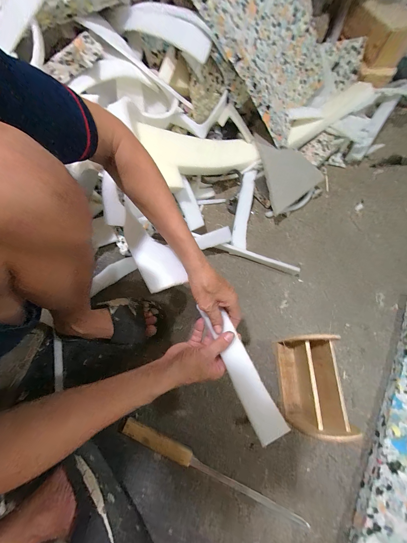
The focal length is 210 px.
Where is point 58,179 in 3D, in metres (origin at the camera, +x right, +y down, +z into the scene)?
(-0.115, -0.073, 0.168)

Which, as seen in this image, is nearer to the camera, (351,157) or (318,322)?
(318,322)

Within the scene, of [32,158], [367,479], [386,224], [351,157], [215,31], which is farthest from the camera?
[351,157]

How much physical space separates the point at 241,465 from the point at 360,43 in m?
1.408

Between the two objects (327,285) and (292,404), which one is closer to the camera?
(292,404)

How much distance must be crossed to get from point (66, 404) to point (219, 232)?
1.501 feet

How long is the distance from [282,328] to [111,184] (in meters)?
0.582

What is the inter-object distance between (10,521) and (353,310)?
825 mm

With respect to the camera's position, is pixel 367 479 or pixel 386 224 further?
pixel 386 224

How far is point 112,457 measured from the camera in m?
0.466

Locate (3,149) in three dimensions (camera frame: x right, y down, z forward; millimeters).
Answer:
(-132, -81, 141)

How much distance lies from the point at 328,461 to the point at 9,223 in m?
0.675

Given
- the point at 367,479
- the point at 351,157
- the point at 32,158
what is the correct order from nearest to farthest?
the point at 32,158 < the point at 367,479 < the point at 351,157

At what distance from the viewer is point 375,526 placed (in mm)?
398

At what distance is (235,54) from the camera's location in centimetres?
55.2

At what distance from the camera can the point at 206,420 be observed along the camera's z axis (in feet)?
1.622

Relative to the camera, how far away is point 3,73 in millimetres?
184

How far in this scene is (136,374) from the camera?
31.6 cm

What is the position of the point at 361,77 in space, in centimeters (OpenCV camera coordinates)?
(62.1, -76.2, 83.5)

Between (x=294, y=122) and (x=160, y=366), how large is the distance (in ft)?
2.861

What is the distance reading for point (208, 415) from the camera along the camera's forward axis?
49.9cm

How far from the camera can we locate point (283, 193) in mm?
681

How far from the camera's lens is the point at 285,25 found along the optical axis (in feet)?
2.195
